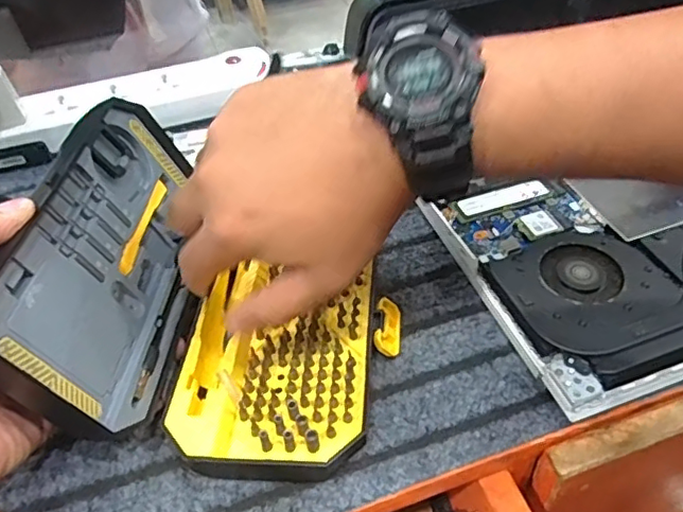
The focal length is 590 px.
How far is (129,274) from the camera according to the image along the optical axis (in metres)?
0.33

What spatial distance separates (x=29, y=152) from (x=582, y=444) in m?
0.47

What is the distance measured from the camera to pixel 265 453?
11.71 inches

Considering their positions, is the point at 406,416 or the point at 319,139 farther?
the point at 406,416

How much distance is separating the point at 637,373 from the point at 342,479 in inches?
6.63

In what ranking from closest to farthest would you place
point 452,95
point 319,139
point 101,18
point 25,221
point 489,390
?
point 452,95, point 319,139, point 25,221, point 489,390, point 101,18

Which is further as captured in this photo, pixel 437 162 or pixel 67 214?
pixel 67 214

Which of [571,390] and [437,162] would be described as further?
[571,390]

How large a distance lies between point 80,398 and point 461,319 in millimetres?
219

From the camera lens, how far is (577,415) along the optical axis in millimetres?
309

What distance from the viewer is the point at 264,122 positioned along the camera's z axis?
0.831 ft

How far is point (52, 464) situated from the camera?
1.060ft

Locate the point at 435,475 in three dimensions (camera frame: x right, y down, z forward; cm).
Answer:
(4.9, 11.3, 30.5)

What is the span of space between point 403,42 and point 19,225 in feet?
0.61

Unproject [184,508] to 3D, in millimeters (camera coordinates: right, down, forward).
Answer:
(-79, 127, 302)

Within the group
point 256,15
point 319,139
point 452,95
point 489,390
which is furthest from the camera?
point 256,15

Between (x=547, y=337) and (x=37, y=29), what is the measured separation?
0.64 metres

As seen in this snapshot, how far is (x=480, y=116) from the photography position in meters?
0.22

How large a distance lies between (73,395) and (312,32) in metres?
2.72

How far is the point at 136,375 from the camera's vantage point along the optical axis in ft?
1.02

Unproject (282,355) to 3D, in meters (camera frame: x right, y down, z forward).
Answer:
(-0.034, 0.057, 0.342)

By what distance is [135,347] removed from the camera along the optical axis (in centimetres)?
32.1

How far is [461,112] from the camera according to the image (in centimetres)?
21.0
